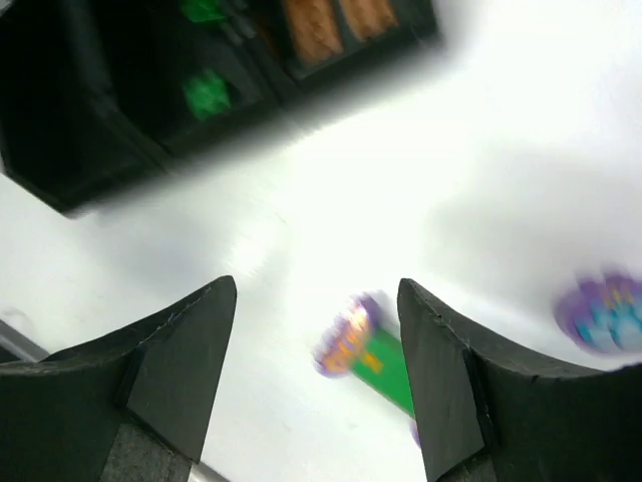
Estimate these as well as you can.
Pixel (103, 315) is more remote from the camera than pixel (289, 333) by 62 mm.
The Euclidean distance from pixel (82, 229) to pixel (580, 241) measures 446 mm.
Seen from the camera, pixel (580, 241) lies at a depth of 265 mm.
